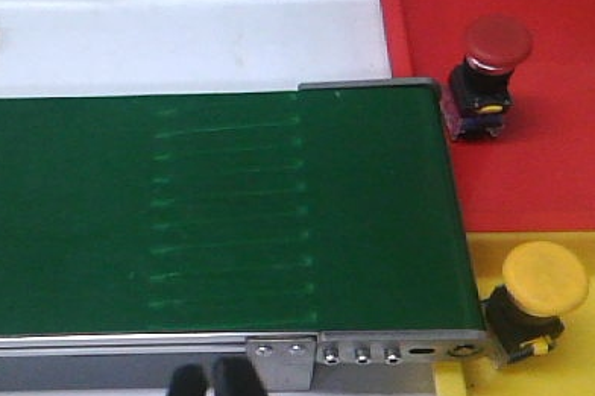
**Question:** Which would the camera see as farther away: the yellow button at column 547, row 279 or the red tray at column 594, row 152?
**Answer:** The red tray.

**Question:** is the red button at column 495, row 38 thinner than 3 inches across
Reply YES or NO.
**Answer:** YES.

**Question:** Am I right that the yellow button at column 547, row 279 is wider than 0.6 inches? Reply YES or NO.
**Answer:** YES.

